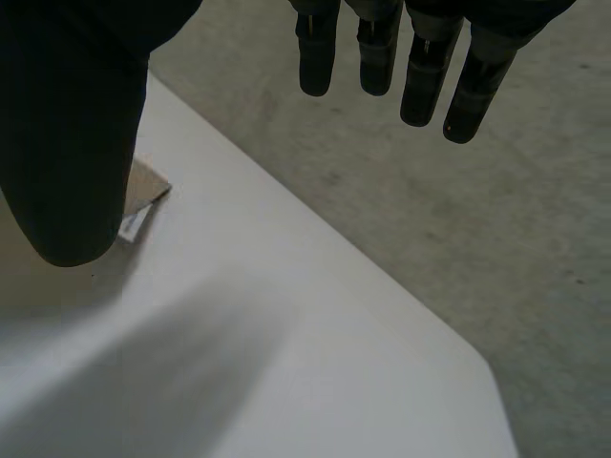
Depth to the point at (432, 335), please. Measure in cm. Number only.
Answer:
61.9
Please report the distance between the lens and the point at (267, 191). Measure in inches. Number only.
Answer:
25.5
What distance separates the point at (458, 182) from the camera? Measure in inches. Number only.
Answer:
25.1
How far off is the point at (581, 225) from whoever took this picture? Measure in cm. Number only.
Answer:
59.8
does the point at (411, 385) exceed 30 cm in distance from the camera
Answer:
yes
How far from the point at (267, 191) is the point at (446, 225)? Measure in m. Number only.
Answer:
0.318
